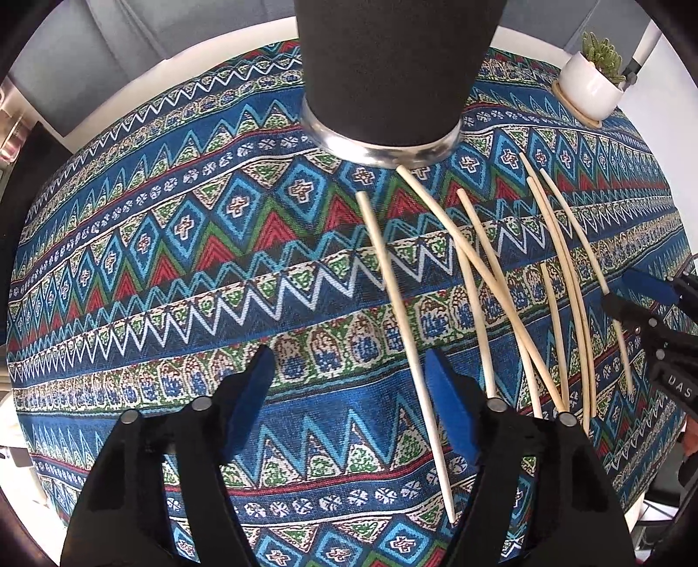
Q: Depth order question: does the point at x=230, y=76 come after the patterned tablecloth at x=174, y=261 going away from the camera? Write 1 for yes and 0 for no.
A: 1
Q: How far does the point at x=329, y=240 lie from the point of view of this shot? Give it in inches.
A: It's roughly 5.4 in from the lens.
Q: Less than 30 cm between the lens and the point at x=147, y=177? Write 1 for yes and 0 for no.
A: 1
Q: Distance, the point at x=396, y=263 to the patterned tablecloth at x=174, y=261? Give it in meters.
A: About 0.128 m, straight-line.
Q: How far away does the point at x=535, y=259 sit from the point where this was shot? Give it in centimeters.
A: The camera is 13.5 cm from the point at x=535, y=259.
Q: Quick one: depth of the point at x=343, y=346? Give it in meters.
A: It's roughly 0.125 m from the lens.
